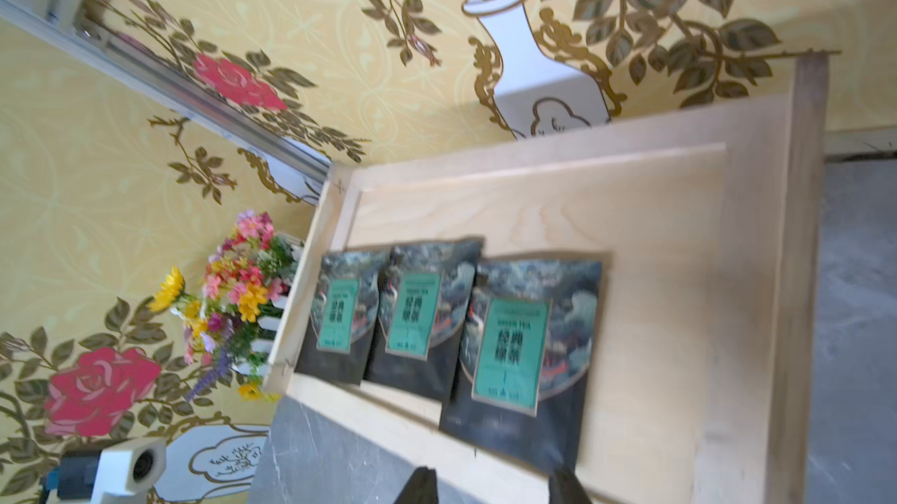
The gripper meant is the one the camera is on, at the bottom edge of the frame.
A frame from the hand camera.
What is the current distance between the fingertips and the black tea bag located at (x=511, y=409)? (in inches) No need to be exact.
Looks like 3 in.
